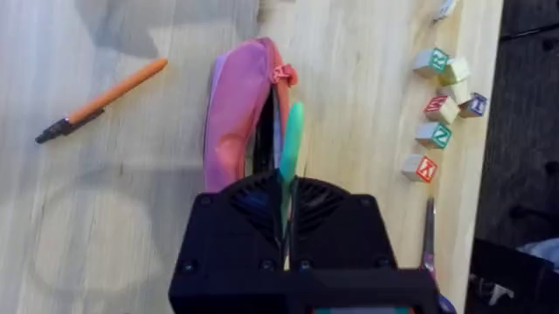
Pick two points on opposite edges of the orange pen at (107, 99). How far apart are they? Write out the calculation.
Actual size ≈ 14.5 cm
Edges: (39, 142), (167, 62)
Size in the image = √((167 − 39)² + (142 − 62)²) = 151 px
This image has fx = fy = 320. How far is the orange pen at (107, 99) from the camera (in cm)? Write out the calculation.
Depth = focal length × actual size ÷ size in the image = 320 × 14.5 ÷ 151 = 30.7 cm
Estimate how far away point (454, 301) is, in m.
0.511
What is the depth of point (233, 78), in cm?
31.8
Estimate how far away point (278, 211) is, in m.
0.165
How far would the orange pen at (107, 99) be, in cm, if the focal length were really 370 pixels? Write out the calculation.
Depth = focal length × actual size ÷ size in the image = 370 × 14.5 ÷ 151 = 35.5 cm
